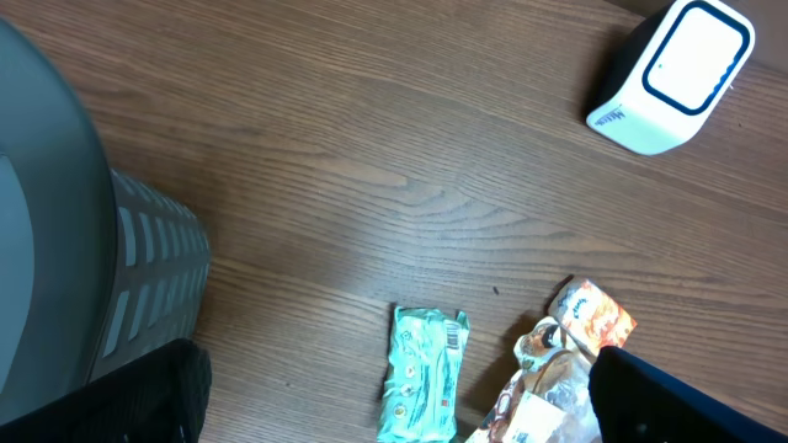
Sideways move to line up with the pale green packet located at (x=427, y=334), please. Answer: Maybe 3.0 cm to the right.
What is the lateral distance, with direction, from the gripper tips to the white barcode scanner? Answer: About 26.0 cm to the right.
What's the distance from my viewpoint to the white barcode scanner? Answer: Estimated at 35.9 cm.
State the up/down offset of the white barcode scanner from the gripper's pointing line in the end effector's frame. Answer: It's 5.0 cm up.
Along the approach vector, what's the offset from the TCP to the pale green packet? Answer: Something like 21.5 cm.
